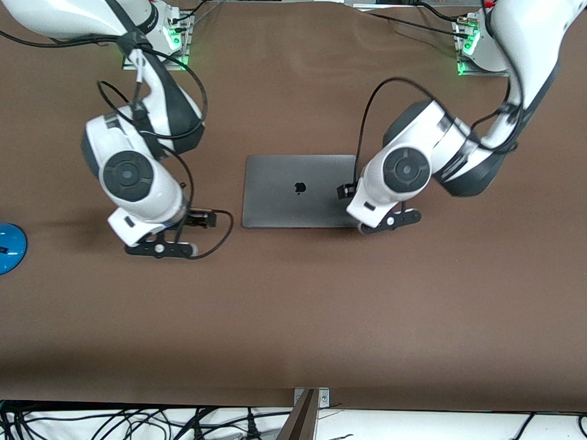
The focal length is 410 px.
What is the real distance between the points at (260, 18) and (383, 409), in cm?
117.1
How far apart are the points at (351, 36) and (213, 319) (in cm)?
91.0
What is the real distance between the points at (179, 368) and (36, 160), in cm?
71.5
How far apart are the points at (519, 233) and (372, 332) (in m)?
0.471
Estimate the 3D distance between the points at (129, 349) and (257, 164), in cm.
56.2
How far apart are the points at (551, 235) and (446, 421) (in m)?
0.545
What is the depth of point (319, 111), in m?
1.206
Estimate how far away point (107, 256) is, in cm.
106.7
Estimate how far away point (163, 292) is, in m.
1.038
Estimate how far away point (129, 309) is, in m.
1.026
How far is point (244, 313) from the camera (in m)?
1.023
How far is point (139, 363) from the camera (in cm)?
98.6
